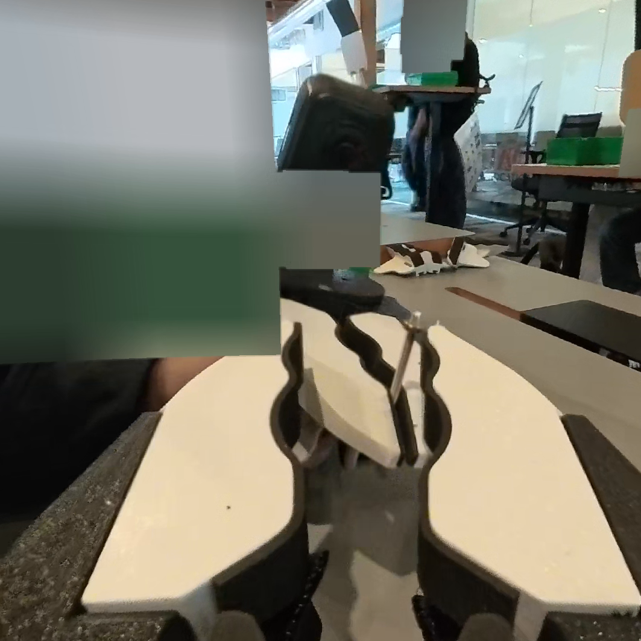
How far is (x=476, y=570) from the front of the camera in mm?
60

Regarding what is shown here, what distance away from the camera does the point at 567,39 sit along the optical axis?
4369mm

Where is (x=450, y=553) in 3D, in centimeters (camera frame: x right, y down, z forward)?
(1.8, 3.3, 6.3)

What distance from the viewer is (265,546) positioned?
66 mm

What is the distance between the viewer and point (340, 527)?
0.732ft

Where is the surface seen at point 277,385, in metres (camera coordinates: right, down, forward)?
(-0.008, 0.014, 0.100)

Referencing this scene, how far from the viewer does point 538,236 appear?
4325 millimetres

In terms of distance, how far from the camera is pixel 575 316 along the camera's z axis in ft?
1.580

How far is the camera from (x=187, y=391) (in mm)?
101

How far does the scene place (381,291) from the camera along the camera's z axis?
0.781 ft

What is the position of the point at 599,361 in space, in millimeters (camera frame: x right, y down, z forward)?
(231, 36, 377)

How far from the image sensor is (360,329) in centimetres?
19.5
